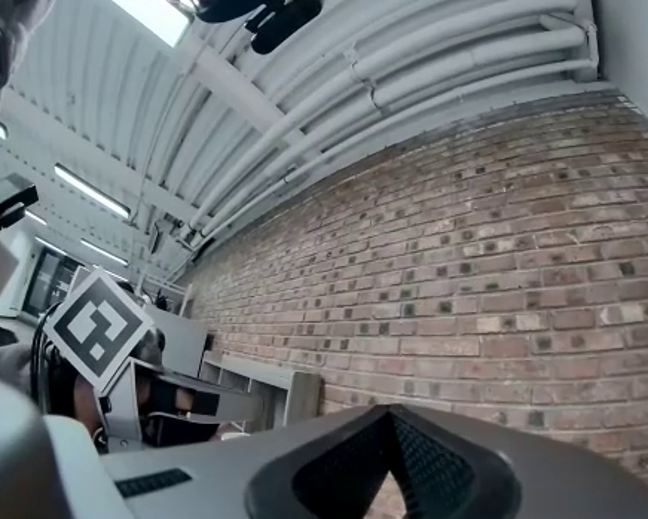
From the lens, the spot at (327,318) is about 0.88 m away.
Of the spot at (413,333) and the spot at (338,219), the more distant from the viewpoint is the spot at (338,219).
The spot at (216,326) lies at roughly 1.76 m from the camera.
